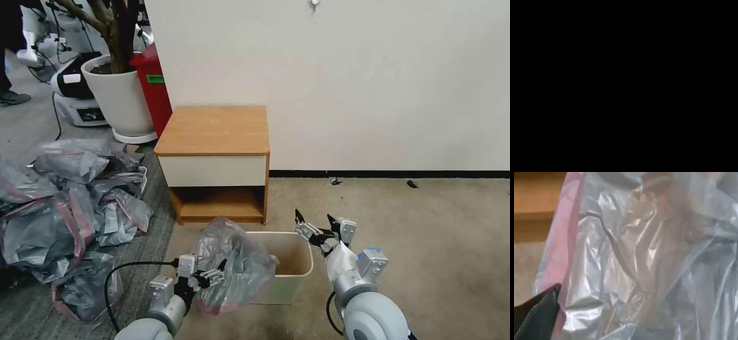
i need the depth for the spot at <516, 232>
Answer in a sentence.
It's roughly 456 mm from the lens.
In this image, is the spot at <518, 252> over 260 mm away from the camera?
Yep.
What's the range from the camera to the spot at <527, 207>? Tell me briefly.
Looks like 431 mm.
Guess how far the spot at <519, 259> is from the lens. Tell me briefly.
Depth: 455 mm.
How far away from the viewer does the spot at <549, 177> sit? Answer in a sentence.
It's about 481 mm away.
